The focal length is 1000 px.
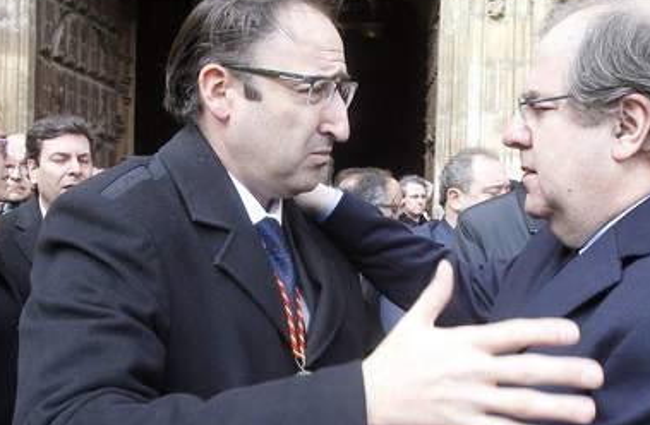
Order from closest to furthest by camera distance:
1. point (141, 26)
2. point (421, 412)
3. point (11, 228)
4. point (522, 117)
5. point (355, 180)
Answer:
point (421, 412) < point (522, 117) < point (11, 228) < point (355, 180) < point (141, 26)

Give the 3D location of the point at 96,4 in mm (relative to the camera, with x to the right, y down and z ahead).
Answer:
(-2608, -2373, 11812)

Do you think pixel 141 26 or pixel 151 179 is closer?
pixel 151 179

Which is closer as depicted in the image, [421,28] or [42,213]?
[42,213]

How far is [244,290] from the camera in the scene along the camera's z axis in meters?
1.45

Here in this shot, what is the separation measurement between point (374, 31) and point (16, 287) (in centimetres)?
1620

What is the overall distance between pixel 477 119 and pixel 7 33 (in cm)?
464

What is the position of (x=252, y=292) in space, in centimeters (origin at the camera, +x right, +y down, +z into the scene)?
(-10, 12, 145)

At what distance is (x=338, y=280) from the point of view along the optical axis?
5.61 feet

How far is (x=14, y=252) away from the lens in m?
3.33

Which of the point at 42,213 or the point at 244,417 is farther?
the point at 42,213

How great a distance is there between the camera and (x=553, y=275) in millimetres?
1482

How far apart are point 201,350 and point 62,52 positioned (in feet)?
32.8

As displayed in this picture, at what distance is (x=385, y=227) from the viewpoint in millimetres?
1939

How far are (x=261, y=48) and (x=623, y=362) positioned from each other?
2.43 ft

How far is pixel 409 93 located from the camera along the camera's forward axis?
18.6m

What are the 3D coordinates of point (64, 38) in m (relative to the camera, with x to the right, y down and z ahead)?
(-2.76, -1.83, 10.91)

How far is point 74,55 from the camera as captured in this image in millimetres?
11177

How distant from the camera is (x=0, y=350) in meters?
2.63

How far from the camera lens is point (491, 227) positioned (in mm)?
4308

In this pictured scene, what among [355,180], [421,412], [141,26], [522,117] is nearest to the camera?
[421,412]

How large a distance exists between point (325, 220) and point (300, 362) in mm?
426

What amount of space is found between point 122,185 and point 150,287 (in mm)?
178
